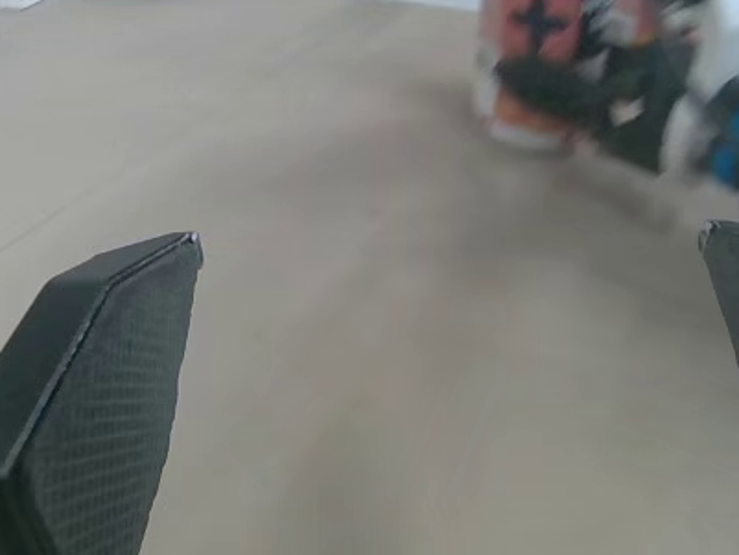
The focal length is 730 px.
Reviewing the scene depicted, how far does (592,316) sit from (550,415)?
0.059 meters

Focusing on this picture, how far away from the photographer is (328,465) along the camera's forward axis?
0.212m

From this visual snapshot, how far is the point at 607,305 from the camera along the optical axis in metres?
0.280

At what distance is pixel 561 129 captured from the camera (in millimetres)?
386

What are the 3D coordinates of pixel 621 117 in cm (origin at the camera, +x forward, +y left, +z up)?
(34.0, -12.2, 7.7)

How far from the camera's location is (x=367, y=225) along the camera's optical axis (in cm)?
32.8

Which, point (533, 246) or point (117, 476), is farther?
point (533, 246)

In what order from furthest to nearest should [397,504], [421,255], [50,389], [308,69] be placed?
1. [308,69]
2. [421,255]
3. [397,504]
4. [50,389]

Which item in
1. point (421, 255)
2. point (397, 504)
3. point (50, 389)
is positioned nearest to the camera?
point (50, 389)

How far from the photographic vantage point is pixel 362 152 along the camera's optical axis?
39.6 cm

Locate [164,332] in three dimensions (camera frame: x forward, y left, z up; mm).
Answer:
(85, 24, -6)

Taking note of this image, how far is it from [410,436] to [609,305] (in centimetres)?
10.6

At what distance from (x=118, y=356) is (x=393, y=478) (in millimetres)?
147

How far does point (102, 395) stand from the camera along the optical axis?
0.070m

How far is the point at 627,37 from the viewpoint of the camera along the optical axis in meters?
0.373

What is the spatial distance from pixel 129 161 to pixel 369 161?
12.5 centimetres

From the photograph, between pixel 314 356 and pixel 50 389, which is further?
pixel 314 356

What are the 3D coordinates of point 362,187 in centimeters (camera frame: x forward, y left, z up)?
(36.0, 0.3, 4.5)

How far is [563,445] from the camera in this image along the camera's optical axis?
22.0 cm

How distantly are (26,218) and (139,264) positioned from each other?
278mm

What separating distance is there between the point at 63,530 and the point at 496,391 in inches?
7.43

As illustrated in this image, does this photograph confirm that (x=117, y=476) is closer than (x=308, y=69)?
Yes

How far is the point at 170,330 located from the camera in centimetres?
8.7
